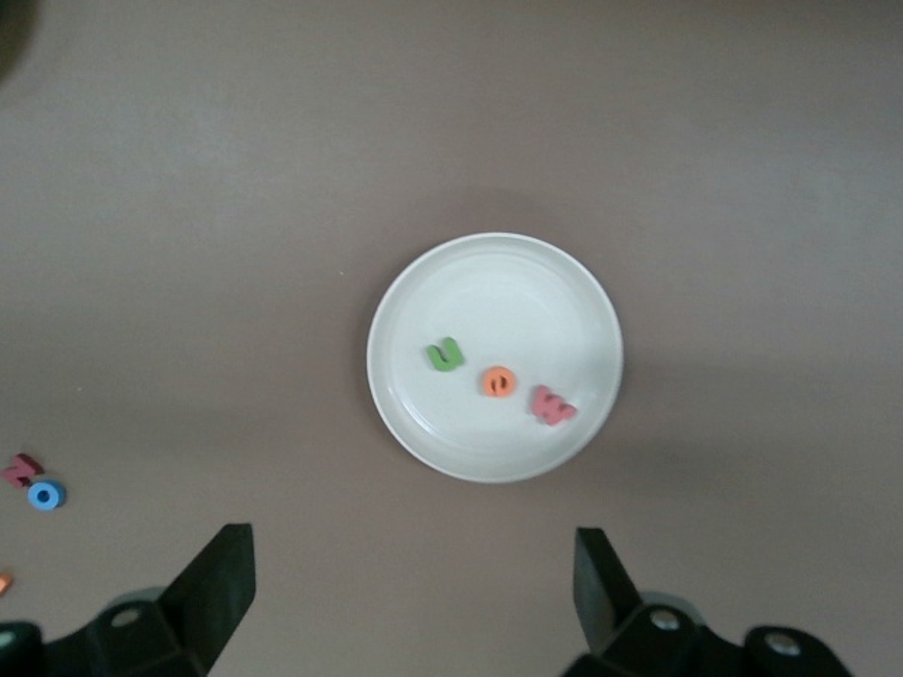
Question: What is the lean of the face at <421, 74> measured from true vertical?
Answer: 90°

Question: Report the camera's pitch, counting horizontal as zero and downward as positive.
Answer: 80°

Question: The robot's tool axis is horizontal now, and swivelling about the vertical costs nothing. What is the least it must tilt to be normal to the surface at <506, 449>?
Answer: 76°

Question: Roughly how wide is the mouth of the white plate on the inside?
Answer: 19 cm

